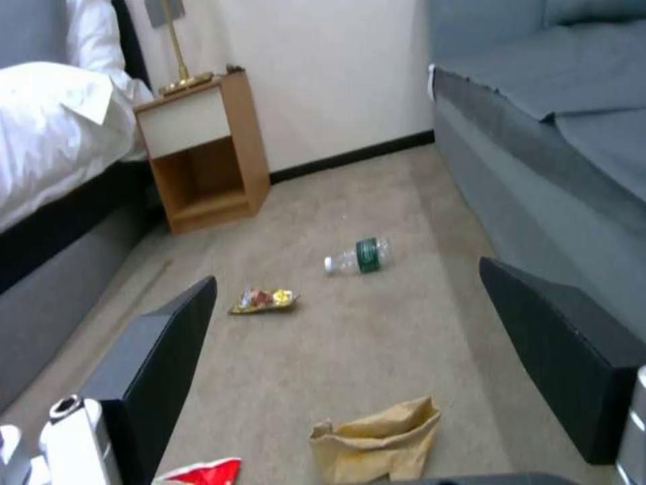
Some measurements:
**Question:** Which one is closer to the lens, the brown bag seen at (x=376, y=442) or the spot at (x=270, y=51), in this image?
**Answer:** The brown bag seen at (x=376, y=442).

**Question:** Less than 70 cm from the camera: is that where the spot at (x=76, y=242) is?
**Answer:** No.

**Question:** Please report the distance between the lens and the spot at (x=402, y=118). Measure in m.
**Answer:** Approximately 1.551 m.

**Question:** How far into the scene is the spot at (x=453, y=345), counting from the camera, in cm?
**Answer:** Approximately 62.2 cm.

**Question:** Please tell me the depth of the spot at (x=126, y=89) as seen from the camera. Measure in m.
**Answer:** Approximately 1.417 m.

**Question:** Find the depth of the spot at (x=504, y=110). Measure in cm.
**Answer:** Approximately 56.6 cm.

